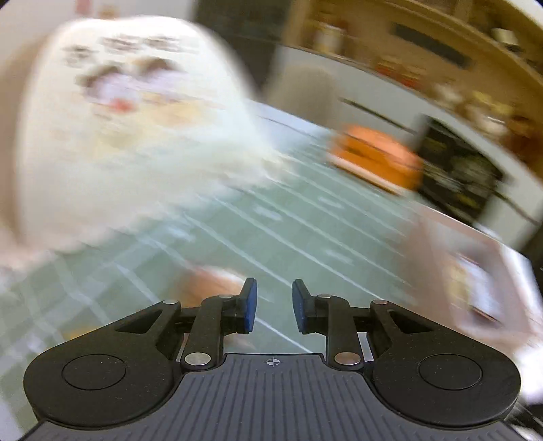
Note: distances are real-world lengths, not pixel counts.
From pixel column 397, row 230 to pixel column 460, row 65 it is 1336 mm.
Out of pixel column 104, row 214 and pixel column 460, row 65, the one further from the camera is pixel column 460, row 65.
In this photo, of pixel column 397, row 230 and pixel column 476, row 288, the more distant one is pixel column 397, row 230.
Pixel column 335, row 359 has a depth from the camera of 60 mm.
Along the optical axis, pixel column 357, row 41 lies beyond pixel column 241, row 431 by 1087 mm.
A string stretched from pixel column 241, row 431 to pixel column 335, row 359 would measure 32 mm.
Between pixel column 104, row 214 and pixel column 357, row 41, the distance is 1528 mm.
